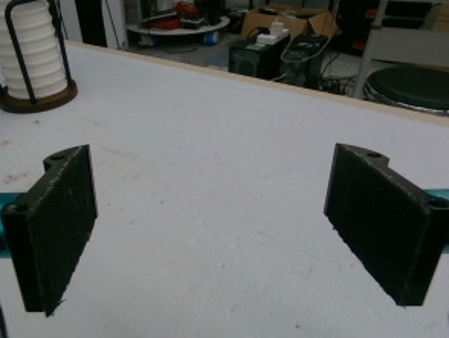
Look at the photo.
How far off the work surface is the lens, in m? 0.18 metres.
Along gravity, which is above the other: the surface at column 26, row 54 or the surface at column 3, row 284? The surface at column 26, row 54.
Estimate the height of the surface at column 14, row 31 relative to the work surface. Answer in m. 0.10 metres.
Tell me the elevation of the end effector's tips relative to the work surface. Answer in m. 0.11 metres.
